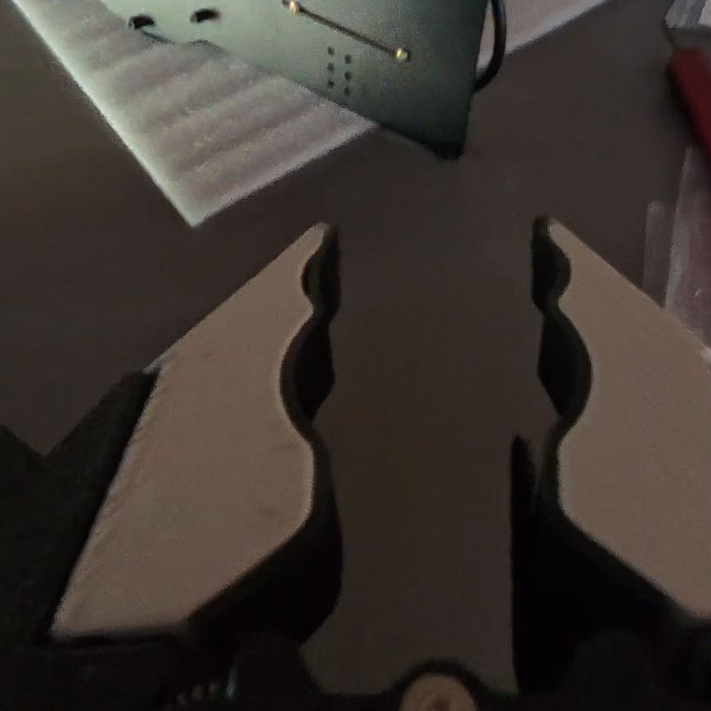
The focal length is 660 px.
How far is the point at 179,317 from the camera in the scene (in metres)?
0.26

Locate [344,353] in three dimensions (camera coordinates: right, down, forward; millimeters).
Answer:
(-1, -3, 240)

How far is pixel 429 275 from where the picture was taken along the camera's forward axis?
0.25m

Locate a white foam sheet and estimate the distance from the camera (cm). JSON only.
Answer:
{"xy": [204, 104], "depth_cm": 32.4}

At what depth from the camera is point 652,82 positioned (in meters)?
0.29

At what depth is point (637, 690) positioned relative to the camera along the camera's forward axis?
5.6cm

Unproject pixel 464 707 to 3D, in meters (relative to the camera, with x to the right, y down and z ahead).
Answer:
(0.010, 0.028, 0.056)

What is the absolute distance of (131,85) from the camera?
34.2cm

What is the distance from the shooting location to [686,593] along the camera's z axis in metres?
0.06

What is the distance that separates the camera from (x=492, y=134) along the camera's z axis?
0.937 ft

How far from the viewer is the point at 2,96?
35.8 centimetres
